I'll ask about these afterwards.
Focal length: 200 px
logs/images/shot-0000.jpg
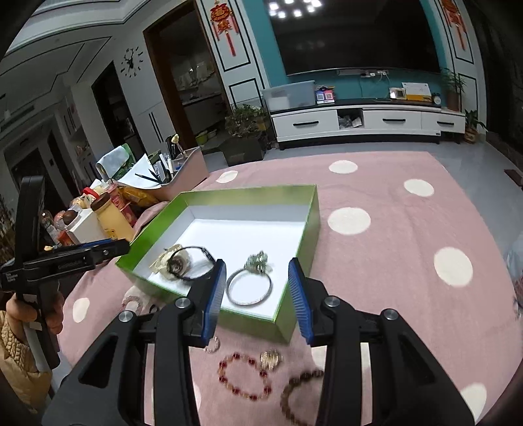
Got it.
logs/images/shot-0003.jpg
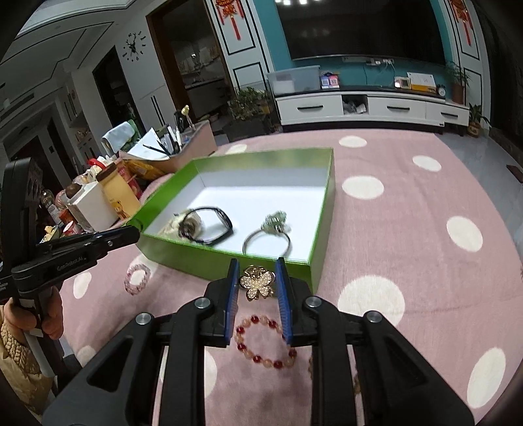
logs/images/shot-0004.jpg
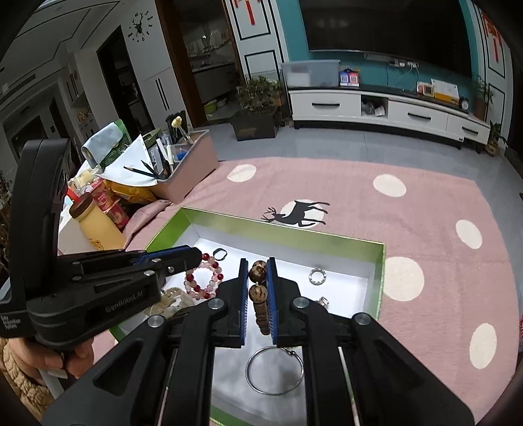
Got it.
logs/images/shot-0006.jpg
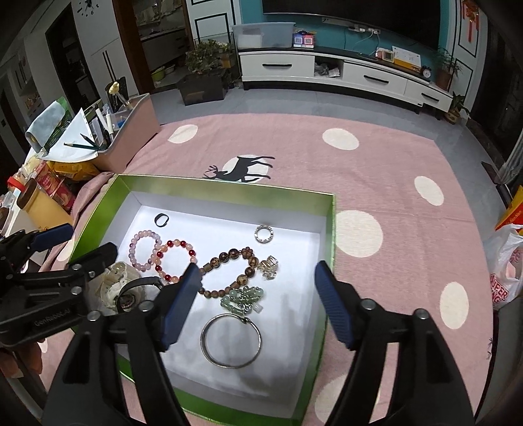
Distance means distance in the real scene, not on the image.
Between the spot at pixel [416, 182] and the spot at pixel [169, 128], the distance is 0.53 meters.
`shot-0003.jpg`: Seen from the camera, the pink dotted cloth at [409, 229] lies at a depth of 0.21 meters.
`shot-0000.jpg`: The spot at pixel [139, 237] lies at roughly 0.30 meters from the camera.
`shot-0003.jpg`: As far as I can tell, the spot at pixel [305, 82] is 1.46 meters from the camera.
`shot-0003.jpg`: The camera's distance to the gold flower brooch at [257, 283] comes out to 0.12 meters.
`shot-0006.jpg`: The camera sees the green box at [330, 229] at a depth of 0.16 meters.
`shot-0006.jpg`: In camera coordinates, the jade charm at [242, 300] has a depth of 0.19 meters.
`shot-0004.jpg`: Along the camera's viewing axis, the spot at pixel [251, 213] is 0.36 meters out.
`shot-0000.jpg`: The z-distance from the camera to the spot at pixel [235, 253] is 0.32 meters.
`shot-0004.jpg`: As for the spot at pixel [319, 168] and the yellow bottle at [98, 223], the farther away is the spot at pixel [319, 168].
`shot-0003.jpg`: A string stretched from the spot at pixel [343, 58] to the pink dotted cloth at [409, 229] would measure 1.99 meters.
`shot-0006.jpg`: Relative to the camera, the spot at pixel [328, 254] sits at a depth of 0.16 meters.
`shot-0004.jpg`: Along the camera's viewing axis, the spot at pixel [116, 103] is 2.56 meters out.
